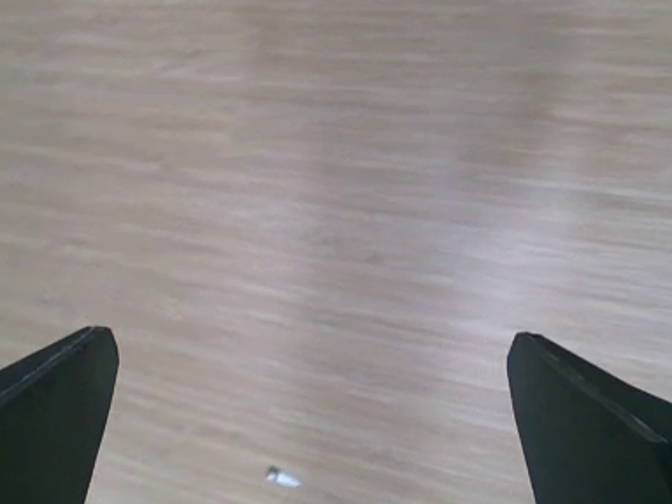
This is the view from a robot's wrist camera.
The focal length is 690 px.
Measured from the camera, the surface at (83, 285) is 454 mm away.
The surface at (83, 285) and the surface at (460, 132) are 269 mm apart.
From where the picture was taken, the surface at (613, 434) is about 97 mm away.
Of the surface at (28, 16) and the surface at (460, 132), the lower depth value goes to the surface at (460, 132).
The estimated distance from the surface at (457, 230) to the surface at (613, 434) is 260 mm.
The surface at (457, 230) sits 353 mm from the camera.
